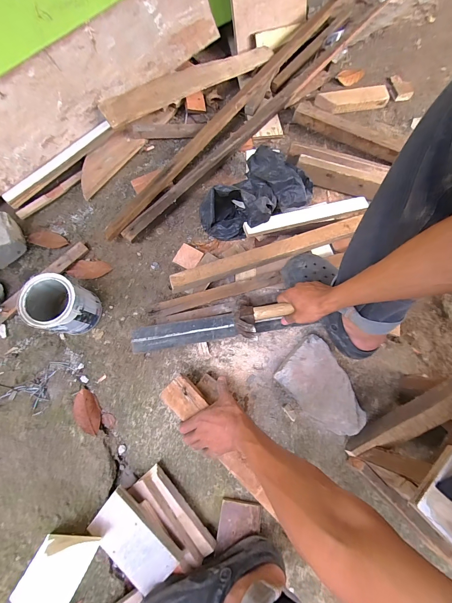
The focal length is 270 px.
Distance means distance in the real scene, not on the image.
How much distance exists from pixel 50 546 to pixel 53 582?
0.12 meters

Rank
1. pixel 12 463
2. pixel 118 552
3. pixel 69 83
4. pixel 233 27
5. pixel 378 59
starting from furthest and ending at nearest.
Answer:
pixel 378 59 → pixel 233 27 → pixel 69 83 → pixel 12 463 → pixel 118 552

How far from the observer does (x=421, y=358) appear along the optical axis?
2.249ft

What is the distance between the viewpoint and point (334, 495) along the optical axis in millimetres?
279

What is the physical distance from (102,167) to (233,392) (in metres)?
0.68

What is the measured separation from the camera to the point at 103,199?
2.402ft

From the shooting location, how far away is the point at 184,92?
2.502 feet

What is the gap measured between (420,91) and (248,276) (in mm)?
934

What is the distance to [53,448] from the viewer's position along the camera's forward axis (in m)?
0.58

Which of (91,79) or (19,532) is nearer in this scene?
(19,532)

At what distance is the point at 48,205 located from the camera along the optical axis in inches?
28.01

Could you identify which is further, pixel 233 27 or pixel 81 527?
pixel 233 27

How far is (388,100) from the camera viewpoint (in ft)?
2.93

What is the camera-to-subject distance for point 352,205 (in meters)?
0.75

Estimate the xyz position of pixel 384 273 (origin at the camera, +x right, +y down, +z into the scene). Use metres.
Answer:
(0.214, -0.038, 0.365)

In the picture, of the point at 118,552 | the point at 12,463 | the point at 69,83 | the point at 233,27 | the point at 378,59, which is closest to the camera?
the point at 118,552

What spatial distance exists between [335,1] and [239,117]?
0.64 metres

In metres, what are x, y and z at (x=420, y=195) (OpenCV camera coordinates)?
(0.236, -0.129, 0.329)

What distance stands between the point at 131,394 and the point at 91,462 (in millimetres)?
155

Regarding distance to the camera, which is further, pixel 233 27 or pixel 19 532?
pixel 233 27

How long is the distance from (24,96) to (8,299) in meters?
0.47

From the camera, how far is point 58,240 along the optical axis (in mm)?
685

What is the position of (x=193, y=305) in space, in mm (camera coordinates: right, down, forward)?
(-76, 8, 636)
